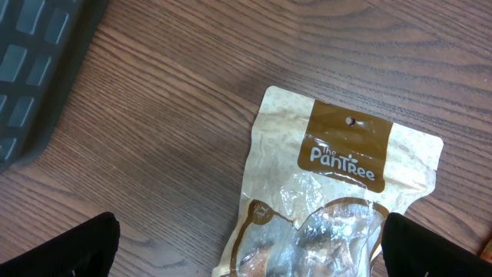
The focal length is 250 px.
<question>How much further along its pointing direction must the tool tip go to reach the level of the Pantree snack pouch at (340, 168)? Tell me briefly.</question>
<answer>The Pantree snack pouch at (340, 168): 9.6 centimeters.</answer>
<question>Which side of the fingers is the Pantree snack pouch at (340, 168) on, and how far over? Answer in a sentence.</question>
<answer>It comes to 7.5 centimeters right.</answer>
